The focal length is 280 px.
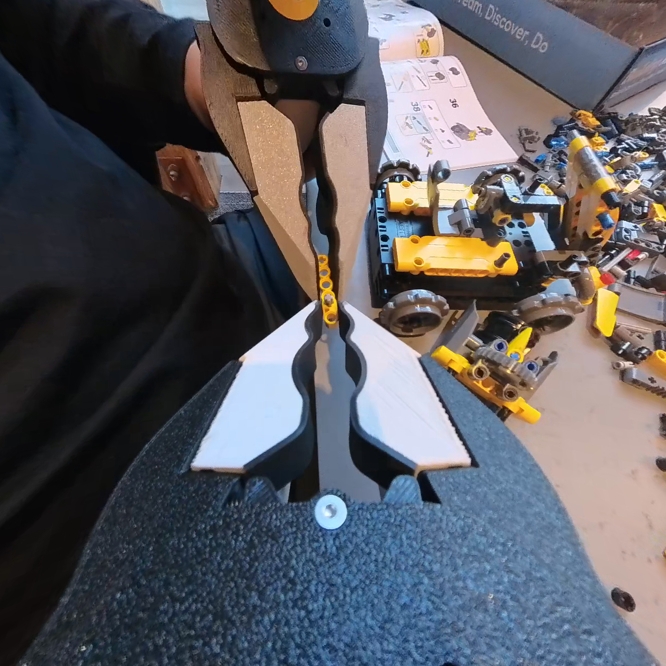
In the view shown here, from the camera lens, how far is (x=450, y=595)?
4.2cm

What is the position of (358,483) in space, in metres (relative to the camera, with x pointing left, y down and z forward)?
(-0.013, 0.080, 0.149)

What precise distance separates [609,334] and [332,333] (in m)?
0.18

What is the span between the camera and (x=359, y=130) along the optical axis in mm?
146

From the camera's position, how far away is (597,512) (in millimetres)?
149

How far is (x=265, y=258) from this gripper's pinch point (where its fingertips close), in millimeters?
193

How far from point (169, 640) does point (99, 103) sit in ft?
1.04

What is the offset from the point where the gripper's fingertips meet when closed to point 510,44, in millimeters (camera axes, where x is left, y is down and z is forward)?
(-210, -326, 177)

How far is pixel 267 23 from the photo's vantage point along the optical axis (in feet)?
0.41

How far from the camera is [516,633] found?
3.9 cm

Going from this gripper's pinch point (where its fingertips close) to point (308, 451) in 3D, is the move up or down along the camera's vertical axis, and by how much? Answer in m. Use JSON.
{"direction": "down", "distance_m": 0.047}

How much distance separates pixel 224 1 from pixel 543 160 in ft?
0.95

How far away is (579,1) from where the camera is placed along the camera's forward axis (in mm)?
274

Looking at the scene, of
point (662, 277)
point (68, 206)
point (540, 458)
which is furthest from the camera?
point (662, 277)

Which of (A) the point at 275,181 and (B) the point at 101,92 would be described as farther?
(B) the point at 101,92

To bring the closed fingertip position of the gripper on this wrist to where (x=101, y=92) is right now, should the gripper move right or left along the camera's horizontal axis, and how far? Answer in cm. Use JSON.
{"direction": "left", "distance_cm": 16.9}

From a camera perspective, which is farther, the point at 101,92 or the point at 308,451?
the point at 101,92

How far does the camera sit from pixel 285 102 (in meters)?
0.15

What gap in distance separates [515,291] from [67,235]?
0.24 meters

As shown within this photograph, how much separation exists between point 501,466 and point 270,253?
0.31m

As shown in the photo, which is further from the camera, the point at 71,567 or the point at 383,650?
the point at 71,567

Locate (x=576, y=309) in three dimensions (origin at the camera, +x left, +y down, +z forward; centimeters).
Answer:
(-14.3, -1.4, 16.4)

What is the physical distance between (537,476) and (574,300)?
0.14 metres

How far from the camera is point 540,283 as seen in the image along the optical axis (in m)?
0.18

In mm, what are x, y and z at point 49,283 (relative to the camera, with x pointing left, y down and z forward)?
(114, -20, 112)

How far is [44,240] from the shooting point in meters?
0.12

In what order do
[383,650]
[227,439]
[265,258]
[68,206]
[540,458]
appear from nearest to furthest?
1. [383,650]
2. [227,439]
3. [68,206]
4. [540,458]
5. [265,258]
